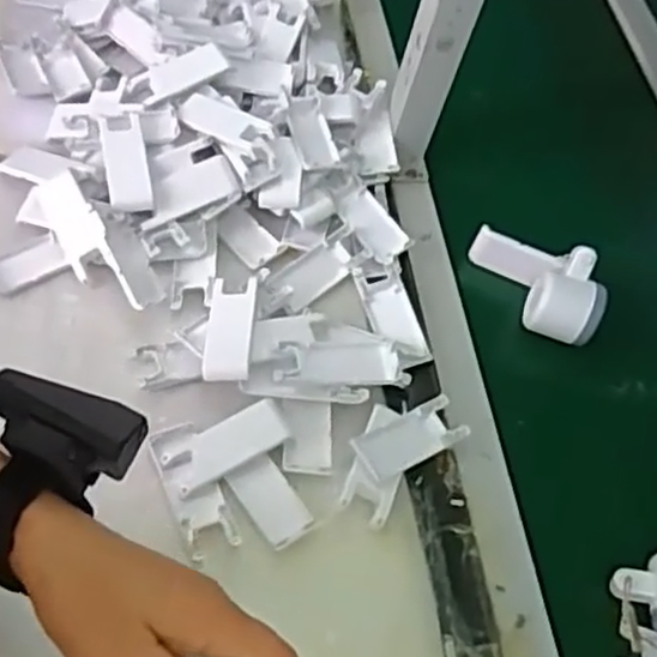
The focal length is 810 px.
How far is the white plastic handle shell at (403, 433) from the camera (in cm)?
64.5
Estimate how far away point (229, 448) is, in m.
0.63
